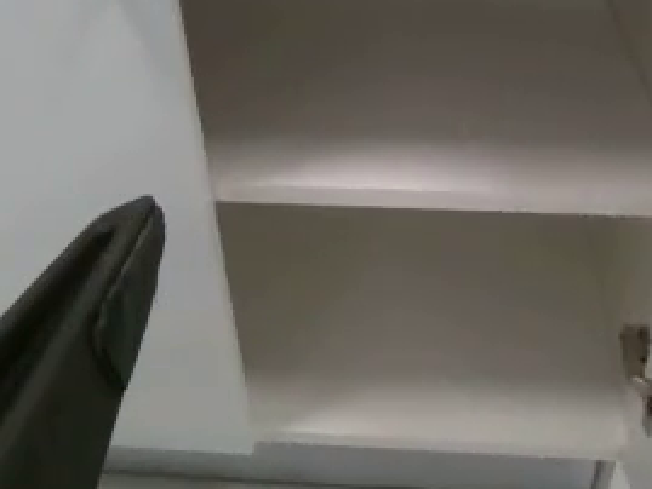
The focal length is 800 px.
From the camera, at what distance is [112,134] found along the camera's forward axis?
593mm

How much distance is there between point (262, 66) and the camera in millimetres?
781

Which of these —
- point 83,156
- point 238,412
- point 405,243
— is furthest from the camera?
point 405,243

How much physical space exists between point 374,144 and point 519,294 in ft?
1.00

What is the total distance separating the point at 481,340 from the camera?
83.0 cm

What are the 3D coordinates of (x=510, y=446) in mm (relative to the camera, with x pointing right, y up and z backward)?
(173, -193, -734)

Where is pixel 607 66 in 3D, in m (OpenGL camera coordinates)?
(0.273, 0.174, -0.744)

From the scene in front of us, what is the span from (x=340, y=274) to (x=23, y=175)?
389mm

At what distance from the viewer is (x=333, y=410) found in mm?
788

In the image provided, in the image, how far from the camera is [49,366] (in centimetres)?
9.0

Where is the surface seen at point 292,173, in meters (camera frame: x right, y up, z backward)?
(-0.027, 0.056, -0.627)

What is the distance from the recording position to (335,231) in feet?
3.18

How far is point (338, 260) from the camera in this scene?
934 millimetres

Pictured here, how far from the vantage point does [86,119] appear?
1.936ft

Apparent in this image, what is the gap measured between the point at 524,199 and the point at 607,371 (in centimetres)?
28.6

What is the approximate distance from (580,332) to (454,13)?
1.232 feet

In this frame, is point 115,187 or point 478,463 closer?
point 115,187

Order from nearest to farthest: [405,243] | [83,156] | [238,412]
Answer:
1. [83,156]
2. [238,412]
3. [405,243]

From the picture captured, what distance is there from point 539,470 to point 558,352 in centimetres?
12.5

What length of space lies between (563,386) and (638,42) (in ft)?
1.14

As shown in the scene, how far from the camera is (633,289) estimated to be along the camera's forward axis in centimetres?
70.6

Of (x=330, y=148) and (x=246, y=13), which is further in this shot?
(x=246, y=13)

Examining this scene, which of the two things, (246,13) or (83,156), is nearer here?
(83,156)
